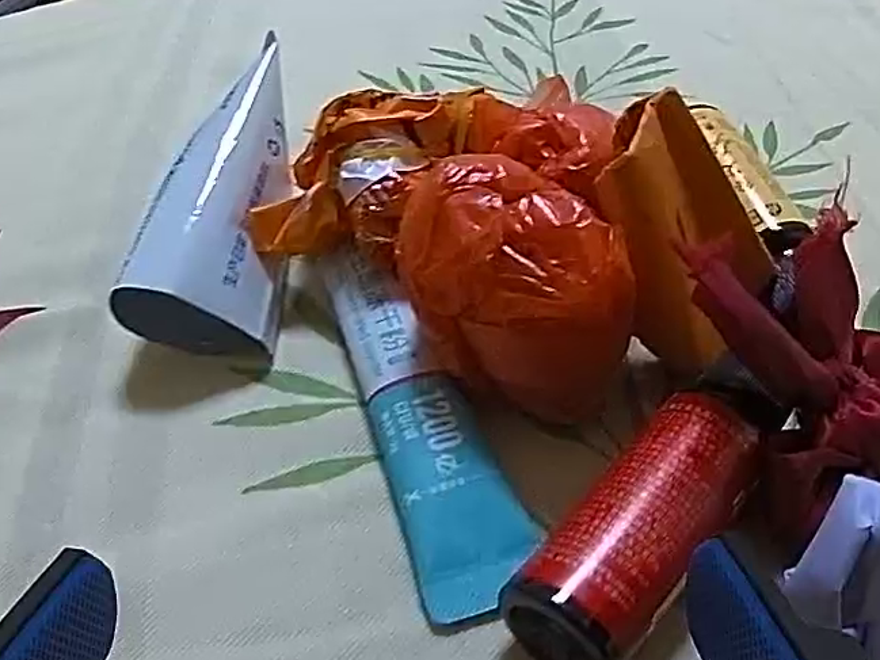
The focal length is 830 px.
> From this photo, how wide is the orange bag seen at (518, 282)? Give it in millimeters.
46 mm.
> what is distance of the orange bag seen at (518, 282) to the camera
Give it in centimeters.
14.1 cm.
